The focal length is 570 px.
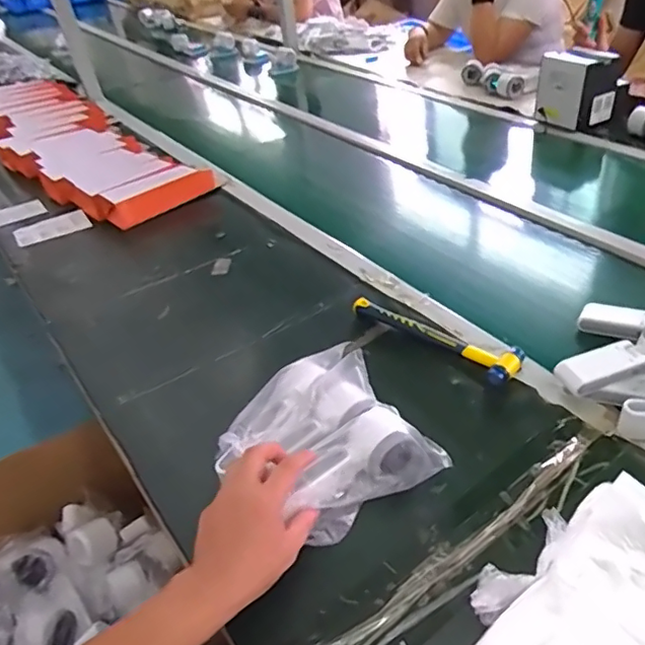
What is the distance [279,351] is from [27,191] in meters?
0.829

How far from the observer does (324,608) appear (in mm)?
479

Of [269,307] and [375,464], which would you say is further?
[269,307]

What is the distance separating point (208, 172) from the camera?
1.154 meters

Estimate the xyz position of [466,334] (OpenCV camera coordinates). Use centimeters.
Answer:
(19.5, 1.7, 74.7)

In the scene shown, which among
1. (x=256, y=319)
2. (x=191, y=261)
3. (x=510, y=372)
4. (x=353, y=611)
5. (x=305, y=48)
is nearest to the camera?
(x=353, y=611)

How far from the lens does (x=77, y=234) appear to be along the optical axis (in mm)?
1102

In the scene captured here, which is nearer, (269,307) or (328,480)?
(328,480)

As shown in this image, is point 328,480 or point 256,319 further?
point 256,319

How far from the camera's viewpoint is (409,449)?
21.60 inches

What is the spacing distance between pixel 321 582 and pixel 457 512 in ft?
0.465

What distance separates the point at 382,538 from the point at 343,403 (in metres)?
0.139

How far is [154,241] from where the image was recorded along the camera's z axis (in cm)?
107.0

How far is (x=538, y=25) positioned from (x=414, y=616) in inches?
69.33

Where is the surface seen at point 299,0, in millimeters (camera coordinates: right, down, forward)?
(-81, -1286, 2333)

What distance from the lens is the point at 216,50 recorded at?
217.1 centimetres

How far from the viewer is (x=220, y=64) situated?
2.291m

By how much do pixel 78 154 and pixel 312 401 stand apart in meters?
0.968

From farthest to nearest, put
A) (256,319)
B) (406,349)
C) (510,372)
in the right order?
(256,319) > (406,349) > (510,372)

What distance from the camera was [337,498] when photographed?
53.1 cm

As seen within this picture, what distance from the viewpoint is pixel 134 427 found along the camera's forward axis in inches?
29.39

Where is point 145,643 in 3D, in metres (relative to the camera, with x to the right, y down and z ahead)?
(-0.125, 0.232, 0.419)

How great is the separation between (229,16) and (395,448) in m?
2.358
